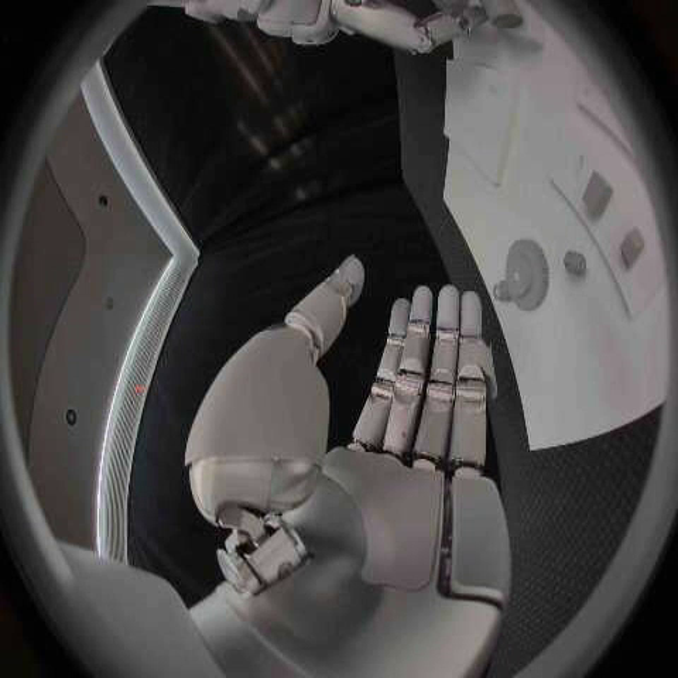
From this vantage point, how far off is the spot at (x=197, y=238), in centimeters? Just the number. 145.4
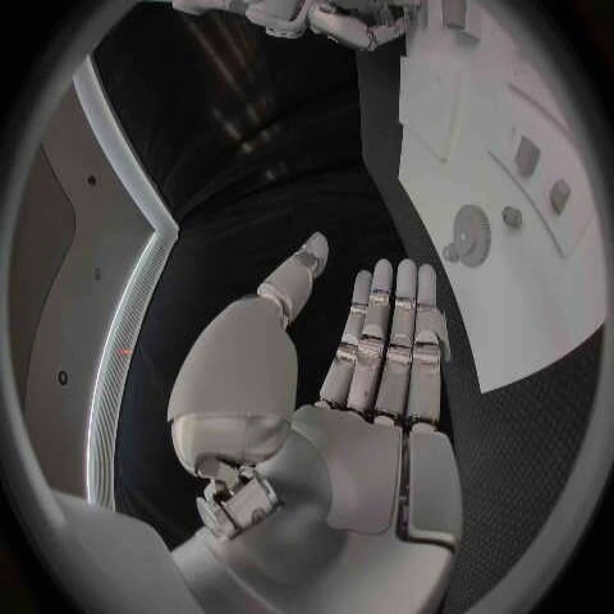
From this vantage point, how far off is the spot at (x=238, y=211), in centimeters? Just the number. 128.5
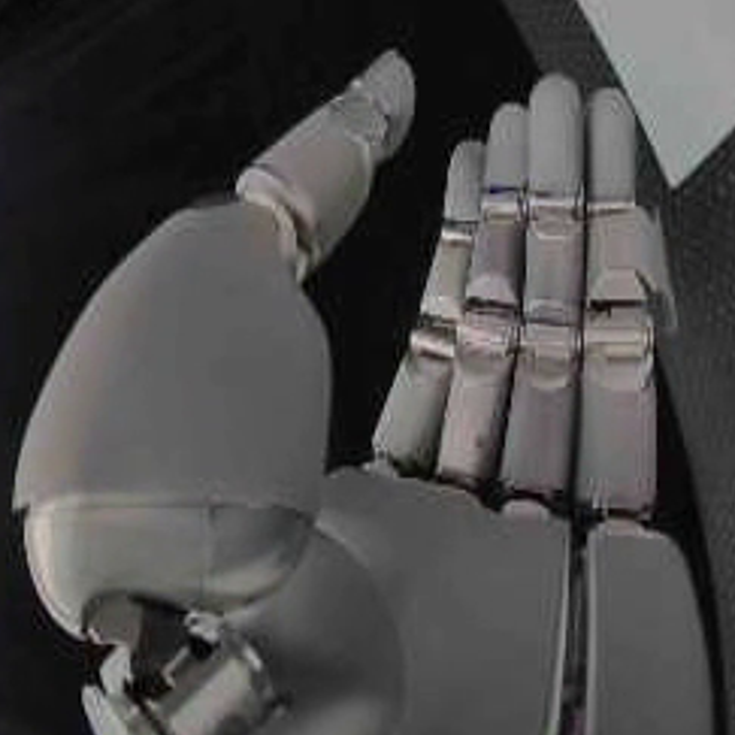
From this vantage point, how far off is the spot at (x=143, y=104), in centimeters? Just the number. 84.3
